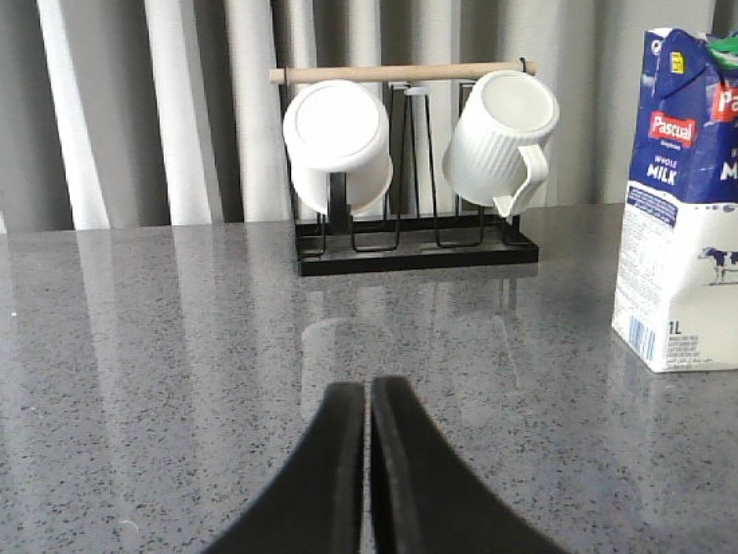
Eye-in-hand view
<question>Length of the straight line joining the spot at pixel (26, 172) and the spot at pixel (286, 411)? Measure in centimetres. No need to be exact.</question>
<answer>53cm</answer>
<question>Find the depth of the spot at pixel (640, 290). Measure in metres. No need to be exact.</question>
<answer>0.42m</answer>
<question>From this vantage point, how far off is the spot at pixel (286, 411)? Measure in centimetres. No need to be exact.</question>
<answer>38cm</answer>
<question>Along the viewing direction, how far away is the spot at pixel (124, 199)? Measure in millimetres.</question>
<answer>754mm</answer>
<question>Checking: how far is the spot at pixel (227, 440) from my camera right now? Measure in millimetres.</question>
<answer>352mm</answer>
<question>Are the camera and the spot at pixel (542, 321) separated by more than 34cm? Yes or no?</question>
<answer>yes</answer>
